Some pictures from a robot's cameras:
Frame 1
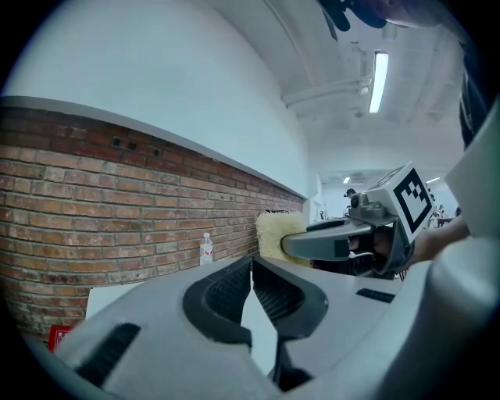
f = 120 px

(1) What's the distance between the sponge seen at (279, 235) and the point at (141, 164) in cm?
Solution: approximately 62.6 cm
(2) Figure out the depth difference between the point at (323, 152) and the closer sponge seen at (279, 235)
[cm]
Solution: approximately 244.9 cm
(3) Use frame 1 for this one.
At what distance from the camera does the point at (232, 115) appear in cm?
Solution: approximately 67.3 cm
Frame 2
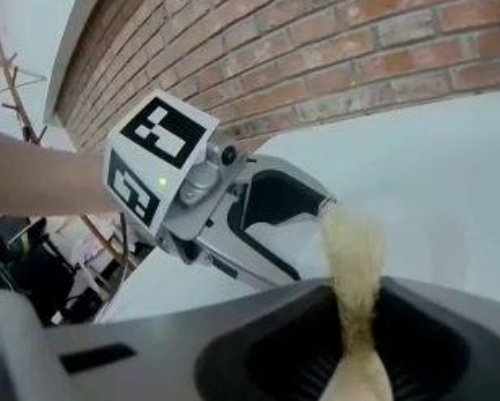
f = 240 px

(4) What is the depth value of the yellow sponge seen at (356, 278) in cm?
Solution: approximately 9.2 cm
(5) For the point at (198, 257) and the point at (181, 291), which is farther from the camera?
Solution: the point at (181, 291)
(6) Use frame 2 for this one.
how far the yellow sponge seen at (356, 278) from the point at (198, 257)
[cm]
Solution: approximately 15.7 cm
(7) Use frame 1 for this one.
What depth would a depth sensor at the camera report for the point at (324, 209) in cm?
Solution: approximately 446.2 cm
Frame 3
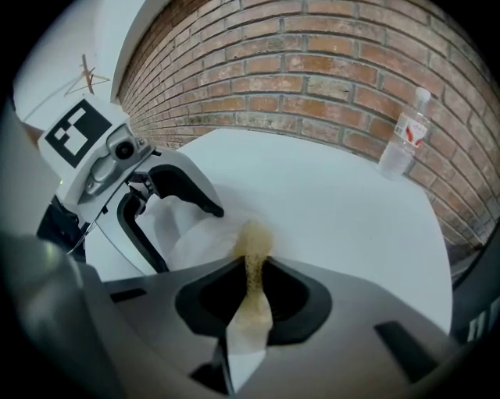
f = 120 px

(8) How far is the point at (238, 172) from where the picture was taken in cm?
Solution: approximately 23.1 cm
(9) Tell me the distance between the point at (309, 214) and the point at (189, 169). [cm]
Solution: approximately 16.6 cm
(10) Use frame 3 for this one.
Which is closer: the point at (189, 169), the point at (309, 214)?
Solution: the point at (189, 169)
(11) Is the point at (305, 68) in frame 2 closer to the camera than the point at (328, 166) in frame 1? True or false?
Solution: true
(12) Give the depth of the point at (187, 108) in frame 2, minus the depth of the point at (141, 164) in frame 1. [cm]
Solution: -19.9 cm
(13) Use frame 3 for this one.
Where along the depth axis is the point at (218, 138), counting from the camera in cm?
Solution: approximately 37.4 cm
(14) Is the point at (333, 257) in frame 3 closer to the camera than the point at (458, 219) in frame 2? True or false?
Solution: true
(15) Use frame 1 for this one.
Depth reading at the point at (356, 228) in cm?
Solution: approximately 9.4 cm
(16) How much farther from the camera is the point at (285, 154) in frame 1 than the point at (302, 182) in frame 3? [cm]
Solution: 122.6 cm
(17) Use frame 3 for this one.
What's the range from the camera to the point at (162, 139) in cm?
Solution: approximately 80.3 cm
